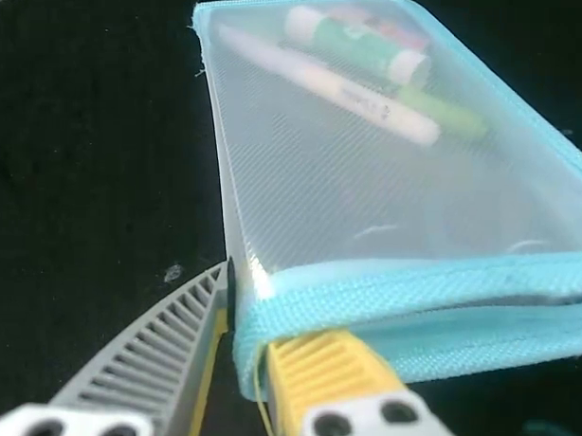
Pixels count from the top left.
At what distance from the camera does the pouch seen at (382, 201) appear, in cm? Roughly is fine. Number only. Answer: 18
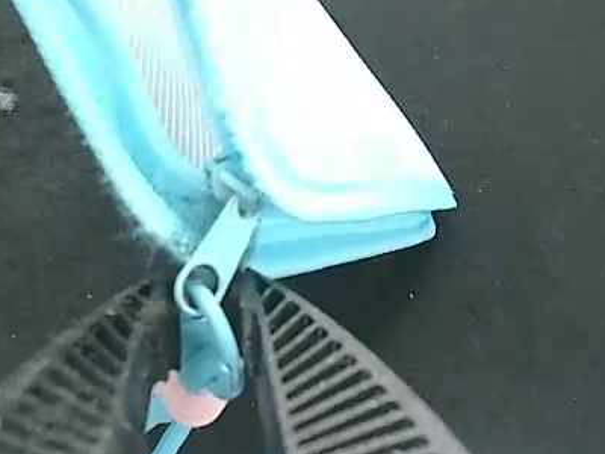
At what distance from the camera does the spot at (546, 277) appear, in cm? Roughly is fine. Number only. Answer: 30
